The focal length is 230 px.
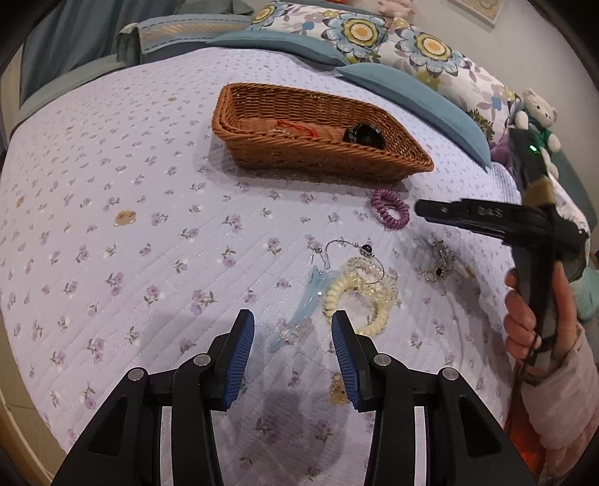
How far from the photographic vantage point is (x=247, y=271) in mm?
173

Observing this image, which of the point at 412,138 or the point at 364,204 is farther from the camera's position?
the point at 412,138

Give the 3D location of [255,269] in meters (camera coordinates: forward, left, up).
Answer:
(0.176, 0.030, -0.010)

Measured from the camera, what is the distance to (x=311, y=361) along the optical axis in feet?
0.473

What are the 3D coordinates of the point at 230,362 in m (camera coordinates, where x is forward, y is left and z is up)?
(0.078, 0.024, -0.040)

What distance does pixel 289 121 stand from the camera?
328 millimetres

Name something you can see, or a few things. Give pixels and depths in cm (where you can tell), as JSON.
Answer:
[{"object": "pale blue hair clip", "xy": [299, 317], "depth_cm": 16.2}, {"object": "silver bangle", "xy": [366, 250]}, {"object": "bedspread", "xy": [112, 187], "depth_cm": 18.1}, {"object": "purple coil hair tie", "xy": [389, 207]}, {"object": "wicker basket", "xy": [397, 164], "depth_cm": 24.0}, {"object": "small teddy bear", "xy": [535, 112]}]

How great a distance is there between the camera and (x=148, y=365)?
0.370ft

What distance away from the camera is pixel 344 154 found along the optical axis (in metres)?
0.221

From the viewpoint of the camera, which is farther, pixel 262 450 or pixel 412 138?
pixel 412 138

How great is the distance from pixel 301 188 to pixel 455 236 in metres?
0.229

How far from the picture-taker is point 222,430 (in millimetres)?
104

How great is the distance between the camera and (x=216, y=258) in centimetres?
17.2

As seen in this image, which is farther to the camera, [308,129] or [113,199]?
[308,129]

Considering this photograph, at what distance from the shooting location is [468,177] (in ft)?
1.535

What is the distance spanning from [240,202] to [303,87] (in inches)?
21.10

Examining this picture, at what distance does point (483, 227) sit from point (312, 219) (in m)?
0.161

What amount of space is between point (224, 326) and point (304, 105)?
1.146 feet
